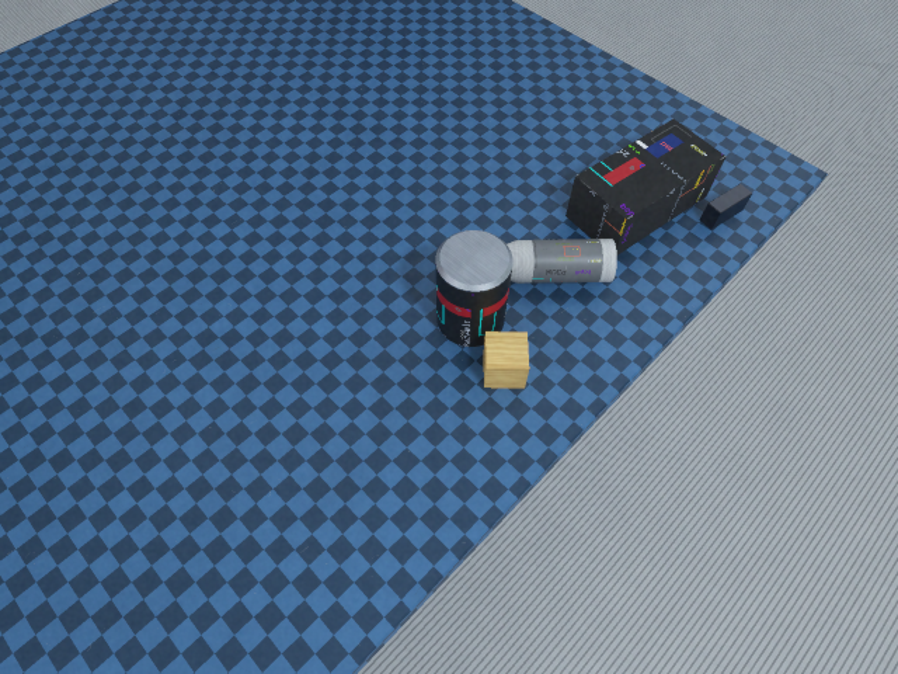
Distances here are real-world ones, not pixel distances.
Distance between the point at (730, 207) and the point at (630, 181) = 132 mm
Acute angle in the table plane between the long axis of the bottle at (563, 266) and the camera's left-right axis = 1 degree
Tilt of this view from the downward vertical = 31 degrees
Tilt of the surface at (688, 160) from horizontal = 0 degrees
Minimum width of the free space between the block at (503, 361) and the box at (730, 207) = 294 mm
